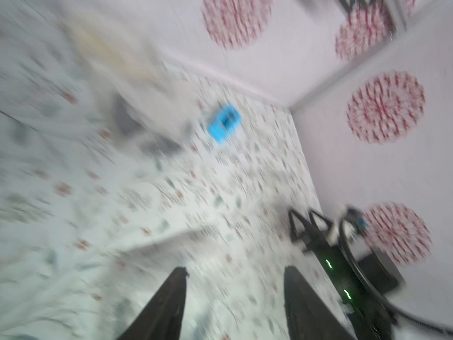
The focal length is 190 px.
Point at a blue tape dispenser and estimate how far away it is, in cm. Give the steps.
Position in the image: (221, 128)
Edge pixels: (216, 116), (233, 131)
Span in the image = √((233 - 216)² + (131 - 116)²) = 23 px
Actual span ≈ 5.7 cm
Distance from the camera = focal length · actual span / span in the image = 190 · 5.7 / 23 = 47.1 cm
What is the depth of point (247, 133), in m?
0.54
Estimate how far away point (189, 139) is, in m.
0.42
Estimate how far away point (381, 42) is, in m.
0.61
